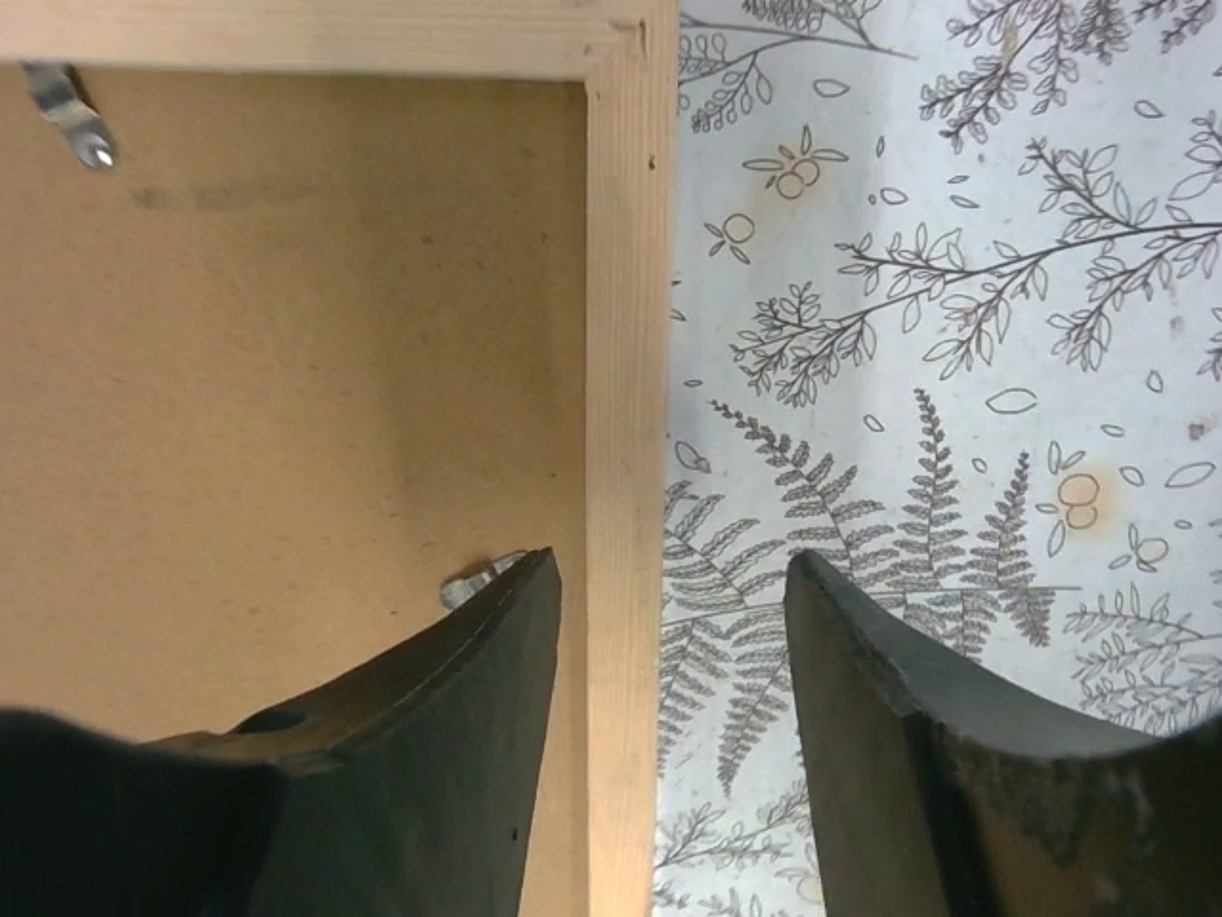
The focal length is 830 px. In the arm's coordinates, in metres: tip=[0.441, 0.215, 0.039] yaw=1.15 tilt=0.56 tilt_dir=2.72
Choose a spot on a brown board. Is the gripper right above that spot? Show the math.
Brown board: at (218, 352)
Spot straight below the gripper: (671, 504)
Error right in the image ≈ -0.092 m
Error up in the image ≈ 0.036 m
Image right, in the arm's axes = (cos(yaw), sin(yaw)) = (cos(1.15), sin(1.15)) = (0.408, 0.913)
Image up, in the arm's axes = (-sin(yaw), cos(yaw)) = (-0.913, 0.408)
Move = error right · image right + error up · image up = -0.092 · (0.408, 0.913) + 0.036 · (-0.913, 0.408) = (-0.070, -0.069) m
Target = tip + move = (0.441, 0.215) + (-0.070, -0.069) = (0.371, 0.146) m
Length of the move = √((-0.070)² + (-0.069)²) = 0.098 m
Lined up (within 0.02 m)? 0.098 ≥ 0.02, so no
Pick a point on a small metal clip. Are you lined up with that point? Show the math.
Small metal clip: at (50, 81)
Spot straight below the gripper: (671, 504)
Error right in the image ≈ -0.110 m
Error up in the image ≈ 0.085 m
Image right, in the arm's axes = (cos(yaw), sin(yaw)) = (cos(1.15), sin(1.15)) = (0.408, 0.913)
Image up, in the arm's axes = (-sin(yaw), cos(yaw)) = (-0.913, 0.408)
Move = error right · image right + error up · image up = -0.110 · (0.408, 0.913) + 0.085 · (-0.913, 0.408) = (-0.122, -0.066) m
Target = tip + move = (0.441, 0.215) + (-0.122, -0.066) = (0.319, 0.149) m
Length of the move = √((-0.122)² + (-0.066)²) = 0.139 m
Lined up (within 0.02 m)? 0.139 ≥ 0.02, so no
